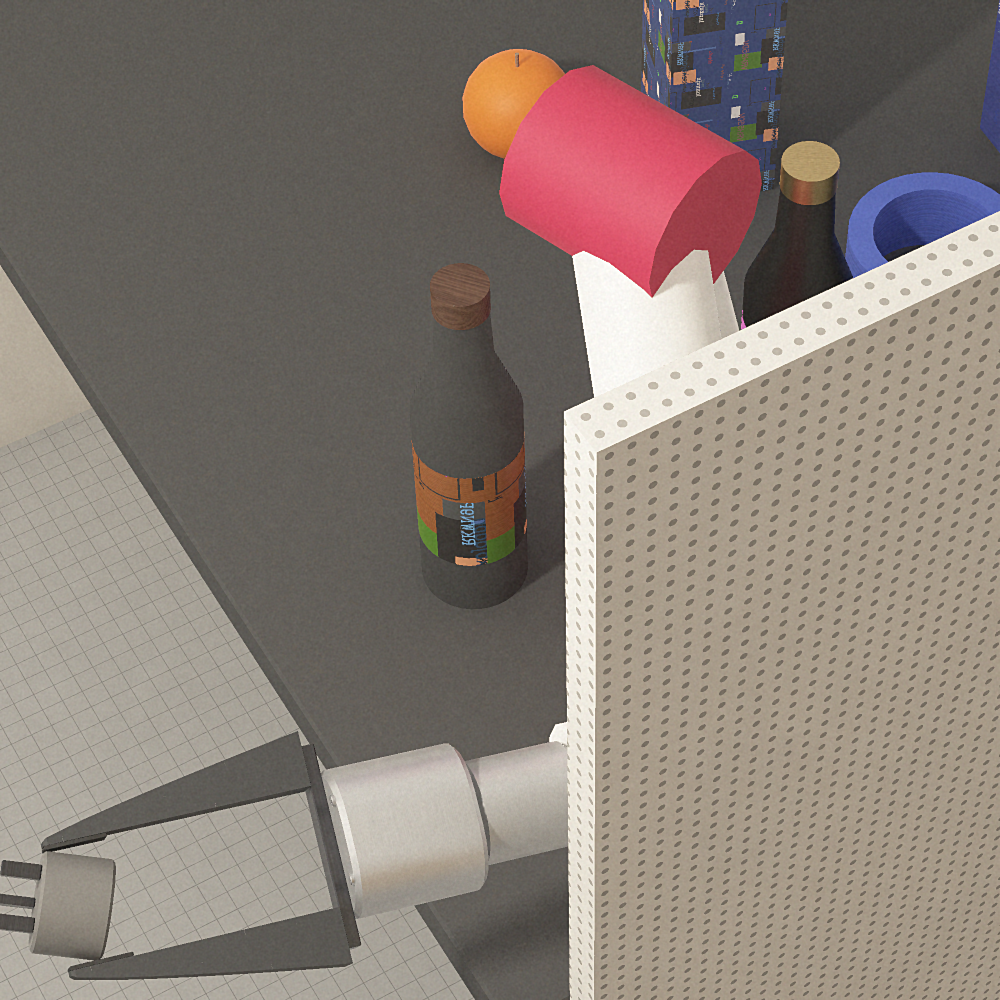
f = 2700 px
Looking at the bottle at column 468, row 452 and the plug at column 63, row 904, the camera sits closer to the plug.
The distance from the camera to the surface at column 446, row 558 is 147 centimeters.
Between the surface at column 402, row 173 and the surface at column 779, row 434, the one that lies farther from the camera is the surface at column 402, row 173.
